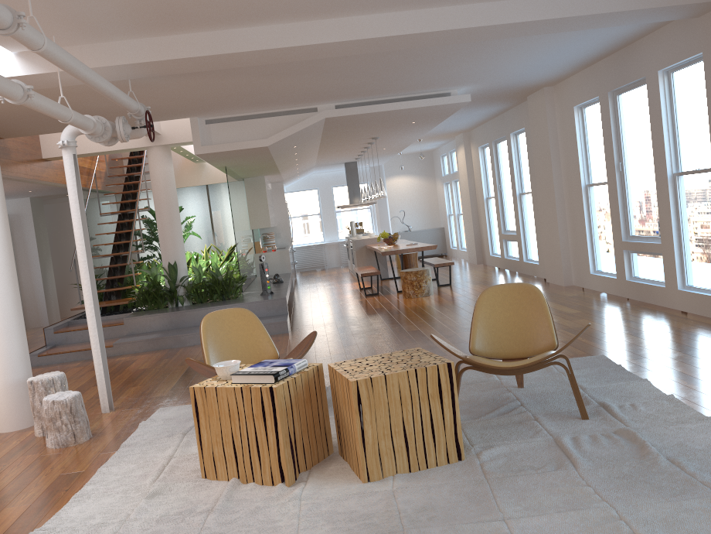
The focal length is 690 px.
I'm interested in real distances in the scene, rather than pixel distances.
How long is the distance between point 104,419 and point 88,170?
6.86m

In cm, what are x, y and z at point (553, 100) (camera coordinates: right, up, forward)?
(267, 224, 924)

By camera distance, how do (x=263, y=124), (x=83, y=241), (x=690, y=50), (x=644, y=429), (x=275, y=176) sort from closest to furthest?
(x=644, y=429) < (x=83, y=241) < (x=690, y=50) < (x=263, y=124) < (x=275, y=176)

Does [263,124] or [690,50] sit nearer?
[690,50]

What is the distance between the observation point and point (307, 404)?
367 centimetres

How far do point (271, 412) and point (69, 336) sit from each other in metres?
6.18

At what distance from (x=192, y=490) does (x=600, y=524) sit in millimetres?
2014

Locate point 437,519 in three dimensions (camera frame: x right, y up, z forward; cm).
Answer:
(35, -106, 290)

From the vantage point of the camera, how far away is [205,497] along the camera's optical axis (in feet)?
11.3

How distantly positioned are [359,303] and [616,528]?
767 cm

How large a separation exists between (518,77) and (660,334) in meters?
3.72

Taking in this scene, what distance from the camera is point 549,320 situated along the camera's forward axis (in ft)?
14.3

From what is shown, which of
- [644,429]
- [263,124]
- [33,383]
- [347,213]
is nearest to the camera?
[644,429]

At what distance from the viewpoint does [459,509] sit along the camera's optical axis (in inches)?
117

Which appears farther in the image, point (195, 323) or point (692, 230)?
point (195, 323)

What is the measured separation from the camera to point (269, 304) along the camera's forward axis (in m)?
8.88

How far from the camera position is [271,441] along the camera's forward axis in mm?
3459

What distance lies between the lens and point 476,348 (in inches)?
174

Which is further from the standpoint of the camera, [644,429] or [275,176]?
[275,176]

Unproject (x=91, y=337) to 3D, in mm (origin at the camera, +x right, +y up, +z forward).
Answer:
(-2082, -551, 5398)

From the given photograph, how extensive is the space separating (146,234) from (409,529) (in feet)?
38.7

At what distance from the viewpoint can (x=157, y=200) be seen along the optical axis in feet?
30.6

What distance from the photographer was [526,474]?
10.6 feet
